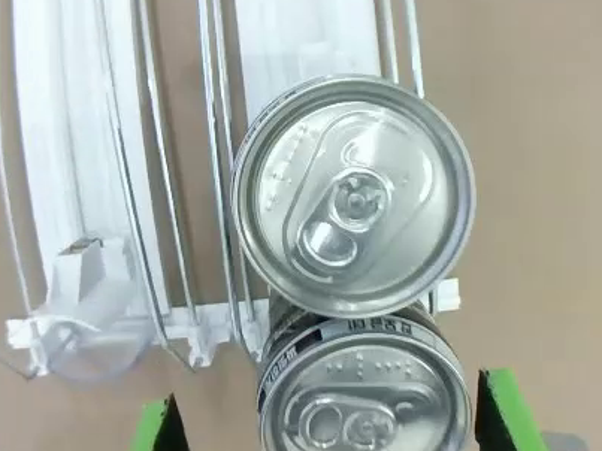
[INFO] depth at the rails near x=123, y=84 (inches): 9.9
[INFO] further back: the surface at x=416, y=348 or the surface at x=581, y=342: surface at x=581, y=342
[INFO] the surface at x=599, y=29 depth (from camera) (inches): 9.9
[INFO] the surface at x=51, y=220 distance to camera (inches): 10.3
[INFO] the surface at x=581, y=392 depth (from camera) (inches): 11.5
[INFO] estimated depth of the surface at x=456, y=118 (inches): 10.3
